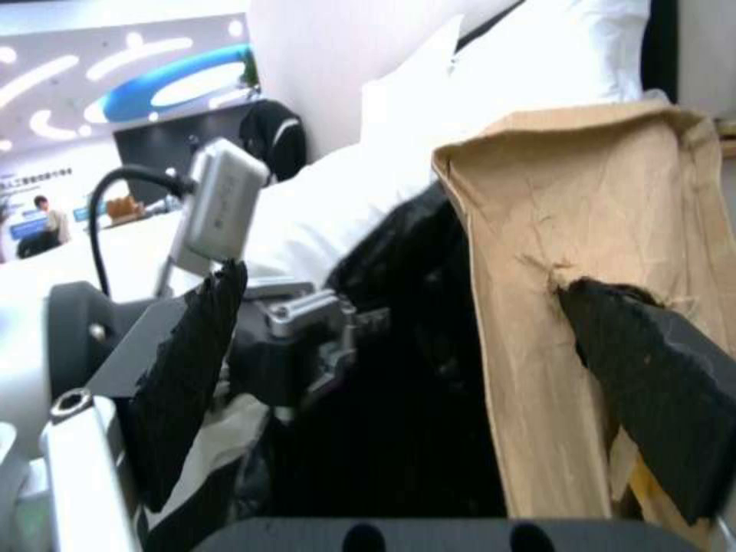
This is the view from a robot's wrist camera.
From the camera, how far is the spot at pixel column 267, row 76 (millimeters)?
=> That's 2848 millimeters.
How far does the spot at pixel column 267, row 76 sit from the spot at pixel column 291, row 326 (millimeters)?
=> It's about 2994 millimeters.
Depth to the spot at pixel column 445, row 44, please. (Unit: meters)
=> Estimated at 1.435 meters.
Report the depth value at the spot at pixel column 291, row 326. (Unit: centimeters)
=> Its depth is about 19.3 centimeters.
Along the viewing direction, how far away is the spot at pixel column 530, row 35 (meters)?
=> The spot at pixel column 530, row 35 sits about 1.035 meters away.
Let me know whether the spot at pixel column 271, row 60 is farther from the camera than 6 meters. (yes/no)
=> no
